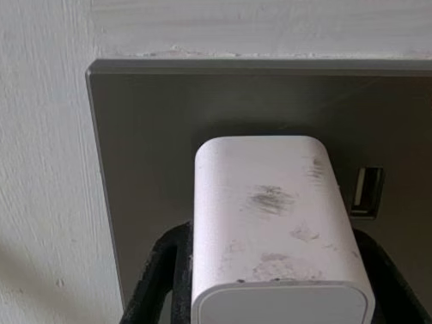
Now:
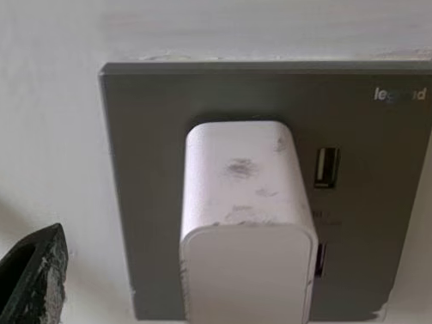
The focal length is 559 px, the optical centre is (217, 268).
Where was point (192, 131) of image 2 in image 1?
[204, 146]
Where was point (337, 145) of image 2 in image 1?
[381, 165]
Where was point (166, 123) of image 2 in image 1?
[170, 135]
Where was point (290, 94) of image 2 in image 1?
[327, 101]
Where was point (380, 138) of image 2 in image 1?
out of view
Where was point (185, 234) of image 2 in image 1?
[200, 289]
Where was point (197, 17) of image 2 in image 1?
[211, 2]
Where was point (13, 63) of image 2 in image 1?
out of view
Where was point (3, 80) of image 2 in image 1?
out of view
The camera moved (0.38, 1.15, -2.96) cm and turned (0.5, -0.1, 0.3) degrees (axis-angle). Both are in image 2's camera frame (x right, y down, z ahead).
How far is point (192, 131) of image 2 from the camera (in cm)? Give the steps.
In image 1: (204, 146)
Lens distortion: small
With the camera's turn undone = (204, 146) rotated by (-0.5, 0.1, -0.3) degrees = (204, 151)
Parallax in y = 151 - 131 = 20 px
Pixels from centre = 151 - 268 = -117 px
Depth = (focal length · move down - pixels from centre · move ahead) / parallax = (559 · 1.15 - (-117) · (-2.96)) / 20 = (642.85 - 346.32) / 20 = 296.53 / 20 = 14.8 cm
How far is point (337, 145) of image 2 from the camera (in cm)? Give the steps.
In image 1: (381, 165)
Lens distortion: small
With the camera's turn undone = (381, 165) rotated by (-0.5, 0.1, -0.3) degrees = (381, 169)
Parallax in x = 381 - 337 = 44 px
Pixels from centre = 381 - 217 = 164 px
Depth = (focal length · move right - pixels from centre · move ahead) / parallax = (559 · 0.38 - 164 · (-2.96)) / 44 = (212.42 - (-485.44)) / 44 = 697.86 / 44 = 15.9 cm
